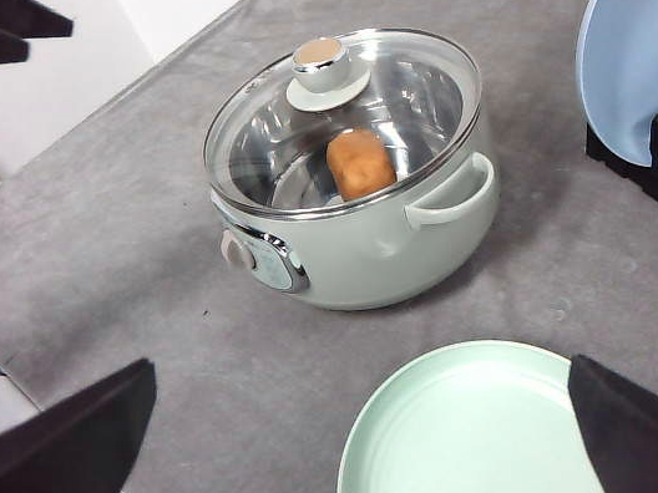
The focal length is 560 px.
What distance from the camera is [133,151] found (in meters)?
0.80

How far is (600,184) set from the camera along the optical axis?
509 mm

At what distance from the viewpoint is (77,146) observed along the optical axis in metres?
0.86

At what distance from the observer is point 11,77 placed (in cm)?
143.4

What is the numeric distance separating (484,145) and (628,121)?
0.15 m

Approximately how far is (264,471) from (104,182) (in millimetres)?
493

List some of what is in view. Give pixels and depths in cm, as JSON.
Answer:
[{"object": "potato", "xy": [359, 163], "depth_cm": 48.3}, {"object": "green plate", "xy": [475, 453], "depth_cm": 38.3}]

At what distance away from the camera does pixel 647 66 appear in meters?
0.47

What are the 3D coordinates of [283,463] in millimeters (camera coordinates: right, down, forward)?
(-34, 164, 431)

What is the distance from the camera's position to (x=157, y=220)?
26.74 inches

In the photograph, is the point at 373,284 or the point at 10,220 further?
the point at 10,220

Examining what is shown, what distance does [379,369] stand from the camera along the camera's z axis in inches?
18.00

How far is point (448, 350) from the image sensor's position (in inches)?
16.49

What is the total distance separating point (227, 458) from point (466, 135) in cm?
30.9

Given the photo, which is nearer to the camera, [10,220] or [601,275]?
[601,275]

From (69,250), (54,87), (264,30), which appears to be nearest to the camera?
(69,250)

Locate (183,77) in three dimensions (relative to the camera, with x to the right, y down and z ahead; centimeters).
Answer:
(-22.8, -26.7, 90.5)

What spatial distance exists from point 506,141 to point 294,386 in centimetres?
33.3
